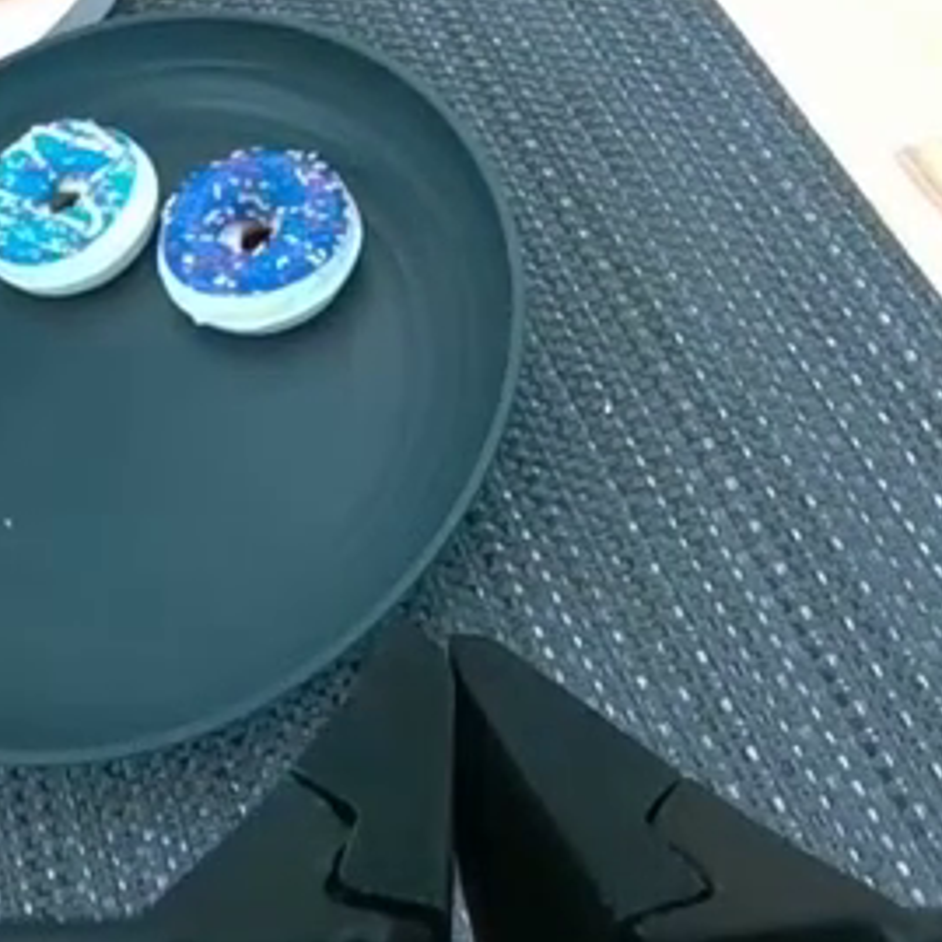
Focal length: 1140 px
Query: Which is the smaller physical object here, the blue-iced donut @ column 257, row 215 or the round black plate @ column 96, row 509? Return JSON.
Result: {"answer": "blue-iced donut"}
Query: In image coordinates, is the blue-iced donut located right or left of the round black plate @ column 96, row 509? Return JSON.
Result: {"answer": "right"}
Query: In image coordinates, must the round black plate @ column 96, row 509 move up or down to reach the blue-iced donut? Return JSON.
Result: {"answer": "up"}
